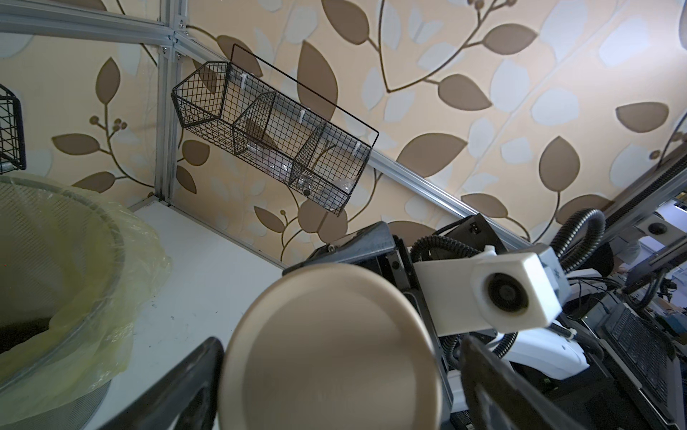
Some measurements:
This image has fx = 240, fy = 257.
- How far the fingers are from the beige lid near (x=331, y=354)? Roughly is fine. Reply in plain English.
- The gap is 1 centimeter.
